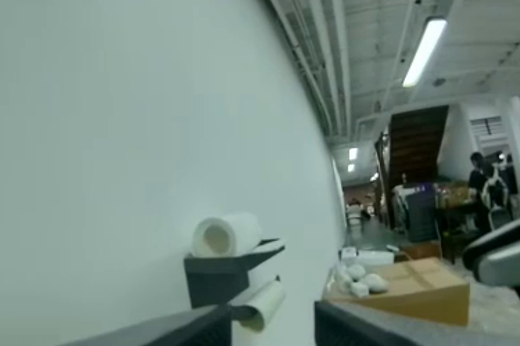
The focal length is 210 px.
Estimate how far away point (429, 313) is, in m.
0.771
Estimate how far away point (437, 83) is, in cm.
227.0
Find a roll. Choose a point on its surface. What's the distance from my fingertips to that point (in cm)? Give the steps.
Where the fingertips would meet: at (277, 299), depth ≈ 11.0 cm
Roll: at (229, 235), depth ≈ 24.9 cm
Ahead = object depth - fingertip depth = 24.9 - 11.0 = 13.9 cm
Right of the fingertips ≈ -4.9 cm
Down from the fingertips ≈ -1.4 cm
Distance = √(ahead² + right² + down²) = √(13.9² + (-4.9)² + (-1.4)²) = 14.8 cm
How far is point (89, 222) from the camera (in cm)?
15.1
